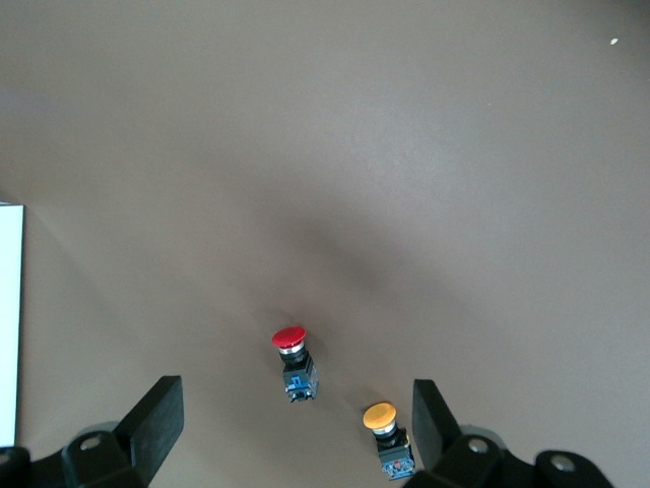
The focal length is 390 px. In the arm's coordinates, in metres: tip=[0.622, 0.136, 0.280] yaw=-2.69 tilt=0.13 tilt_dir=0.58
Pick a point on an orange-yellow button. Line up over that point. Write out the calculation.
Orange-yellow button: pixel (380, 416)
Where the gripper would land: (347, 265)
Gap right in the image ≈ 0.037 m
Gap up in the image ≈ -0.167 m
Image right, in the arm's axes = (cos(yaw), sin(yaw)) = (cos(-2.69), sin(-2.69)) = (-0.900, -0.436)
Image up, in the arm's axes = (-sin(yaw), cos(yaw)) = (0.436, -0.900)
Move = gap right × image right + gap up × image up = 0.037 × (-0.900, -0.436) + (-0.167) × (0.436, -0.900) = (-0.106, 0.134) m
Target = tip + move = (0.622, 0.136) + (-0.106, 0.134) = (0.516, 0.270) m
Distance to move = √((-0.106)² + 0.134²) = 0.171 m
Lined up before moving (within 0.02 m)? 0.171 ≥ 0.02, so no
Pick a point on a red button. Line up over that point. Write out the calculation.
Red button: pixel (287, 338)
Where the gripper would land: (347, 265)
Gap right in the image ≈ -0.063 m
Gap up in the image ≈ -0.076 m
Image right, in the arm's axes = (cos(yaw), sin(yaw)) = (cos(-2.69), sin(-2.69)) = (-0.900, -0.436)
Image up, in the arm's axes = (-sin(yaw), cos(yaw)) = (0.436, -0.900)
Move = gap right × image right + gap up × image up = -0.063 × (-0.900, -0.436) + (-0.076) × (0.436, -0.900) = (0.024, 0.096) m
Target = tip + move = (0.622, 0.136) + (0.024, 0.096) = (0.646, 0.232) m
Distance to move = √(0.024² + 0.096²) = 0.099 m
Lined up before moving (within 0.02 m)? 0.099 ≥ 0.02, so no
